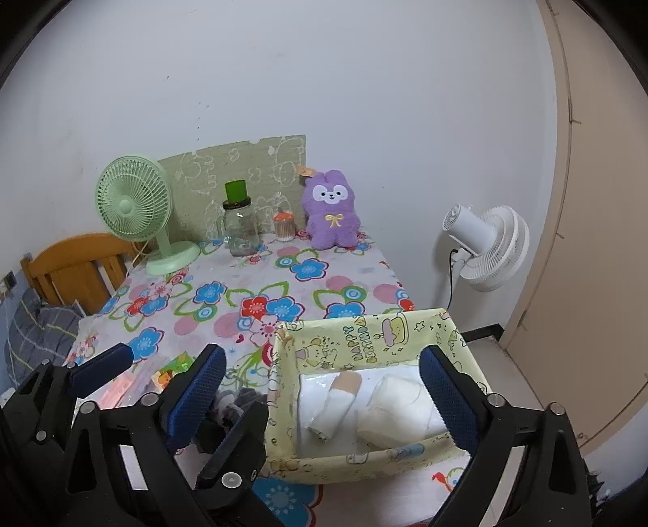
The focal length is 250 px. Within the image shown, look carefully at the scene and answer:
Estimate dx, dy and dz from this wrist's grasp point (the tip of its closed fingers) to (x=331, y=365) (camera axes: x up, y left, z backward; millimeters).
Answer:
(-69, -11, -159)

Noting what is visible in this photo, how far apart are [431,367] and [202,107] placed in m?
0.749

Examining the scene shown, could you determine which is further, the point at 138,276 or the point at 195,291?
the point at 138,276

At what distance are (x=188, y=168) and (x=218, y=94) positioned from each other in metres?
0.229

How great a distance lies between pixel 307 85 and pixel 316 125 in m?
0.124

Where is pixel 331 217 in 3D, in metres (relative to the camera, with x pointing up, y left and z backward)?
(0.147, -0.024, -0.593)

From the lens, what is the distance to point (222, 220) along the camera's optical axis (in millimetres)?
694

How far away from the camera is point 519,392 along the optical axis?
0.869 m

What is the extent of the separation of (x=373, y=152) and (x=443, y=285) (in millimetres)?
595

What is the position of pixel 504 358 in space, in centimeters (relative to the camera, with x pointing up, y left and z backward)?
(-44.8, -101.1, -105.7)

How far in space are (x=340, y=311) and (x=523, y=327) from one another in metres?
1.152

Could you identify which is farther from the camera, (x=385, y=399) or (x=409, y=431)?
(x=385, y=399)

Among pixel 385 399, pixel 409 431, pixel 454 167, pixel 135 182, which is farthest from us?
pixel 454 167

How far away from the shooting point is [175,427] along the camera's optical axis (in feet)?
0.199

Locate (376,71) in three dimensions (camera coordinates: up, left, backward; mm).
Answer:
(572, -151, -506)

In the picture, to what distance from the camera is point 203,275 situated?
0.542 m

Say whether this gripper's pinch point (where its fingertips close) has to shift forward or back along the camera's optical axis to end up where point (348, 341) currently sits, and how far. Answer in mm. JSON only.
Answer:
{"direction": "forward", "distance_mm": 141}

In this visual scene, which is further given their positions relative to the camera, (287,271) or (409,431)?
(287,271)

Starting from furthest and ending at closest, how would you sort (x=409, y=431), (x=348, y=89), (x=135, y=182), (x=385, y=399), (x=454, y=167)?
(x=454, y=167) > (x=348, y=89) > (x=135, y=182) > (x=385, y=399) > (x=409, y=431)

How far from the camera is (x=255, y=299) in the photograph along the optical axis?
45.9cm

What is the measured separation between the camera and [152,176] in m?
0.411

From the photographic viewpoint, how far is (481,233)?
1.975 feet

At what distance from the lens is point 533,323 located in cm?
87.8

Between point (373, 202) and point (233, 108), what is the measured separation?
496 mm

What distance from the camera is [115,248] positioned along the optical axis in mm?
634

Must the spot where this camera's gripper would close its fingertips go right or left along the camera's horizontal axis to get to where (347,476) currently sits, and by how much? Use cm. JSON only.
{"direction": "right", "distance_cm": 2.0}

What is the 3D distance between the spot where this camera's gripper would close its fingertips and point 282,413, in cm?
10.6
